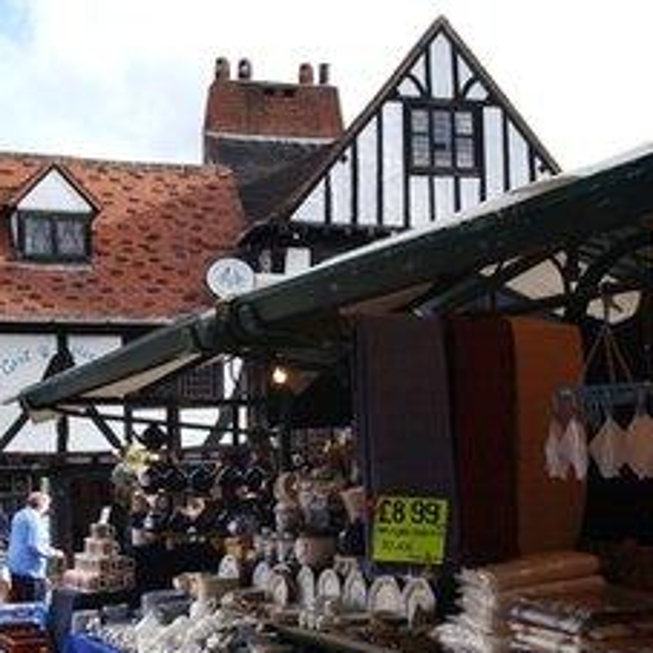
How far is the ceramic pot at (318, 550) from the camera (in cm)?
613.3
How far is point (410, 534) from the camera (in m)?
4.289
